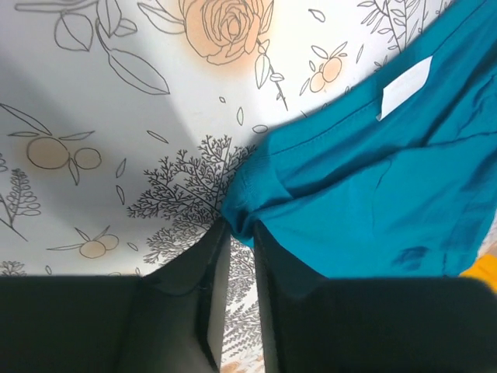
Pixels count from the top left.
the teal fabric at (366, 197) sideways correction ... 0.080 meters right
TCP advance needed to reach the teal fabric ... 0.038 meters
